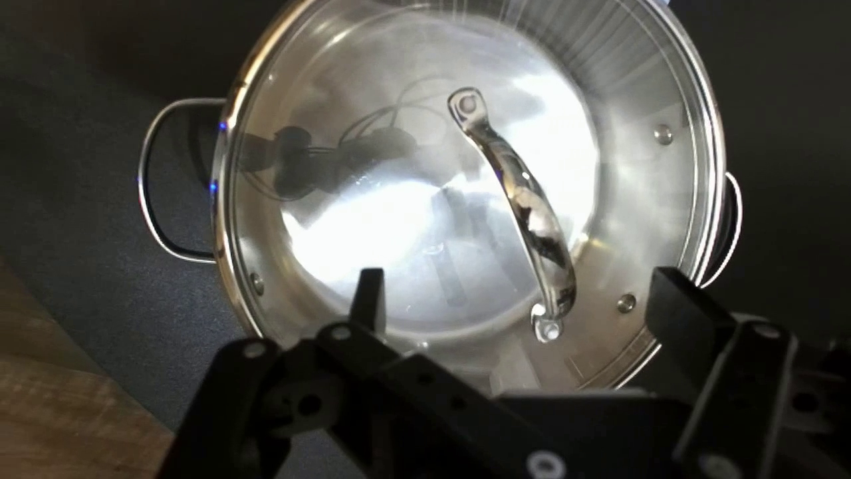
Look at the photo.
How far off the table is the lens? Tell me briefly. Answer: The camera is 33.6 cm above the table.
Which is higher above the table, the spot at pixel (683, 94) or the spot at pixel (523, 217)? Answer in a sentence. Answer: Of the spot at pixel (683, 94) and the spot at pixel (523, 217), the spot at pixel (523, 217) is higher.
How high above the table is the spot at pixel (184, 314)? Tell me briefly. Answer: The spot at pixel (184, 314) is 0.0 cm above the table.
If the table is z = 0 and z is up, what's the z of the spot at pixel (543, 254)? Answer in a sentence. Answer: Measured up from the table, the spot at pixel (543, 254) is at 16.8 cm.
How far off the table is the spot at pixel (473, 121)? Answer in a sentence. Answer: Relative to the table, the height of the spot at pixel (473, 121) is 14.2 cm.
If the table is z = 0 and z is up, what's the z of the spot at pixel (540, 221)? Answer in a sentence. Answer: Relative to the table, the height of the spot at pixel (540, 221) is 16.7 cm.
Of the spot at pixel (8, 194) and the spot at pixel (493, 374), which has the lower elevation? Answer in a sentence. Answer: Of the spot at pixel (8, 194) and the spot at pixel (493, 374), the spot at pixel (8, 194) is lower.
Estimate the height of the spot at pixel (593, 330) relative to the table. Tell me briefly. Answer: The spot at pixel (593, 330) is 7.0 cm above the table.
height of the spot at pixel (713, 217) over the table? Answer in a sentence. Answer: Measured up from the table, the spot at pixel (713, 217) is at 11.6 cm.
